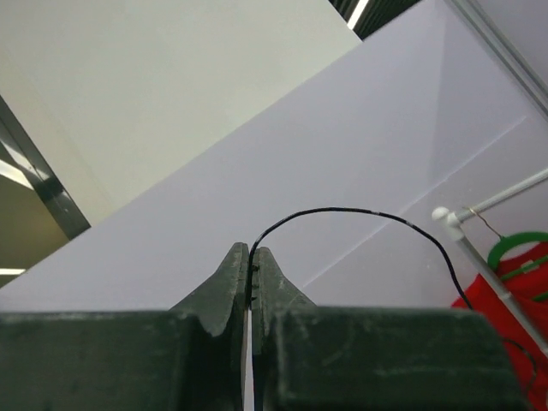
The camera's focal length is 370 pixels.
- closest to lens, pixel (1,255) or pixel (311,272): Pixel (311,272)
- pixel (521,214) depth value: 832 millimeters
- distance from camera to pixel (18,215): 881 millimeters
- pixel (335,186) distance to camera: 772 millimeters
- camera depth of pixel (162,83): 899 millimeters
